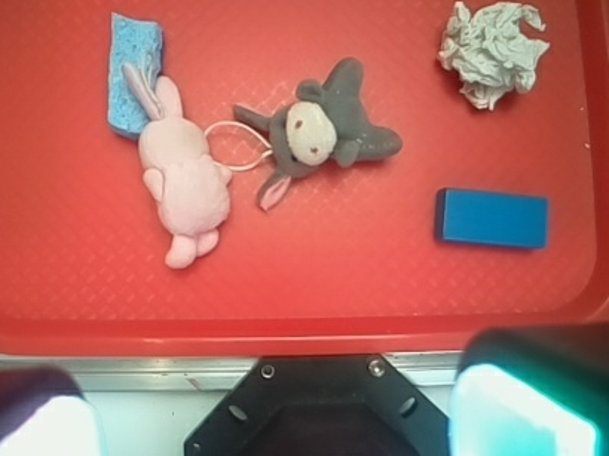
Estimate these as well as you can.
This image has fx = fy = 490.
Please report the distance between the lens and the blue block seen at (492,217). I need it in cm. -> 27.9 cm
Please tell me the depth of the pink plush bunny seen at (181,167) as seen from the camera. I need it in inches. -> 10.0 in
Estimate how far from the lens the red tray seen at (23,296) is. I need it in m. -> 0.283 m
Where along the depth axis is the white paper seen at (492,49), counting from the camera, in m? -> 0.259 m
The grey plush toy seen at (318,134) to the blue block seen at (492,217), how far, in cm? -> 11.3 cm
